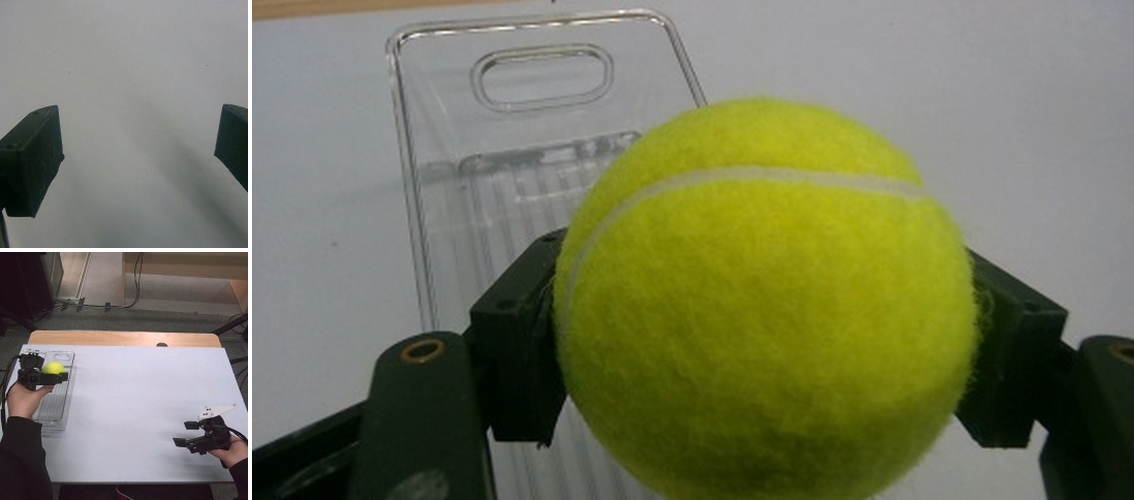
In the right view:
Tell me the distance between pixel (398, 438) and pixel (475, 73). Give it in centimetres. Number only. 17.2
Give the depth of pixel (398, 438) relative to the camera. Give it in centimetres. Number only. 5.1
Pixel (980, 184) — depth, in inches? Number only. 11.0
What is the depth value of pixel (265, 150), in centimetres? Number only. 21.5
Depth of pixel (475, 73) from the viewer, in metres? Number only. 0.184
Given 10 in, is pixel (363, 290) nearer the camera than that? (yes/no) yes
